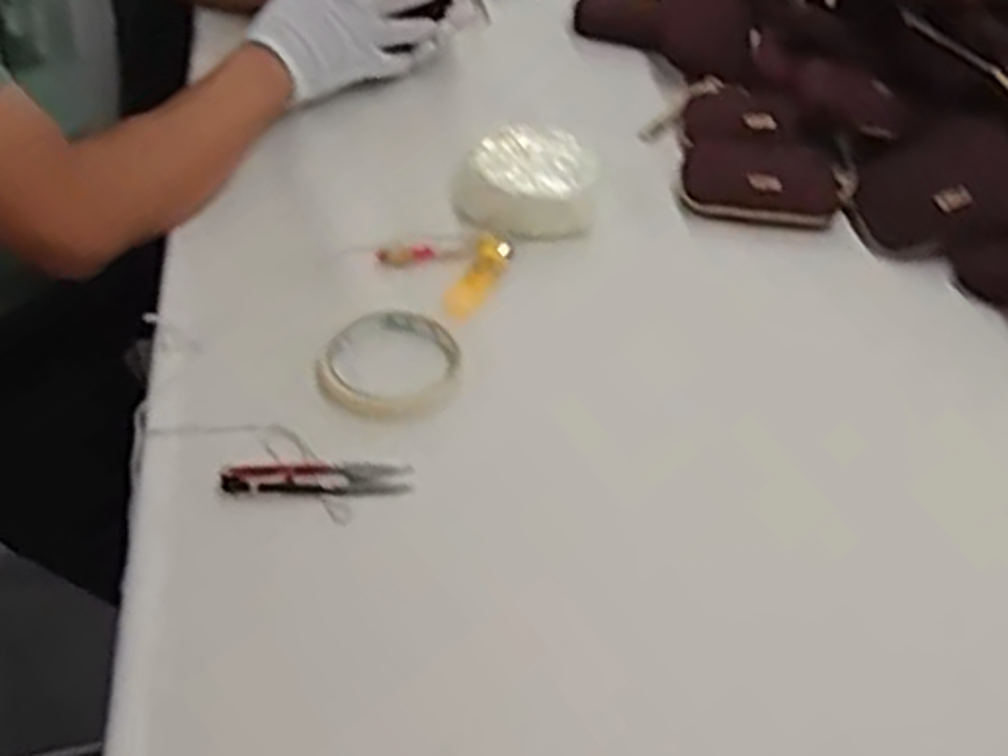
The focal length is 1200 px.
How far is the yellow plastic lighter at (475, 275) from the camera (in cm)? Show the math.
Opposite edges: (502, 240), (451, 319)
True size ≈ 6.5 cm
Apparent size = √((502 - 451)² + (319 - 240)²) = 94 px
Distance from the camera = focal length · true size / apparent size = 1200 · 6.5 / 94 = 83.0 cm
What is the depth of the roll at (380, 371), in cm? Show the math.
Opposite edges: (315, 366), (461, 366)
True size ≈ 9.2 cm
Apparent size = 461 - 315 = 146 px
Distance from the camera = focal length · true size / apparent size = 1200 · 9.2 / 146 = 75.6 cm
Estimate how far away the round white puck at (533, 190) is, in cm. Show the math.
Opposite edges: (452, 181), (597, 181)
True size ≈ 10.7 cm
Apparent size = 597 - 452 = 145 px
Distance from the camera = focal length · true size / apparent size = 1200 · 10.7 / 145 = 88.6 cm
